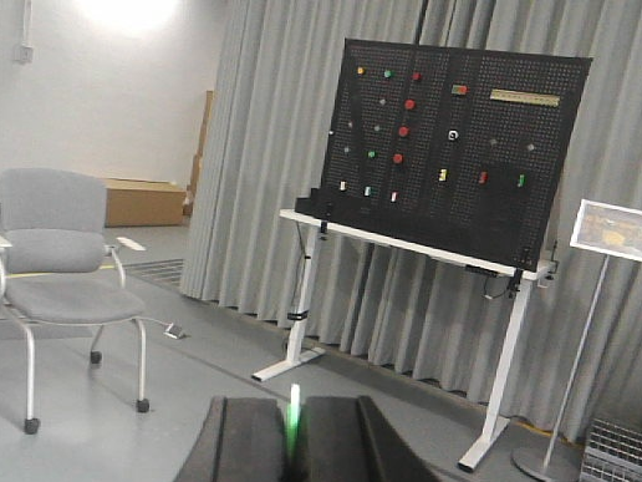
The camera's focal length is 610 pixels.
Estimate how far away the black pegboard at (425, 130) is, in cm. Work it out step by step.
True size ≈ 93.9 cm
Endpoints: (334, 108), (561, 165)
Size in the image = √((561 − 334)² + (165 − 108)²) = 234 px
Depth = focal length × true size / size in the image = 610 × 93.9 / 234 = 244.8 cm
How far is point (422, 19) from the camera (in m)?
3.077
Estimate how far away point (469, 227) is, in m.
2.391
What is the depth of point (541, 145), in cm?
222.9
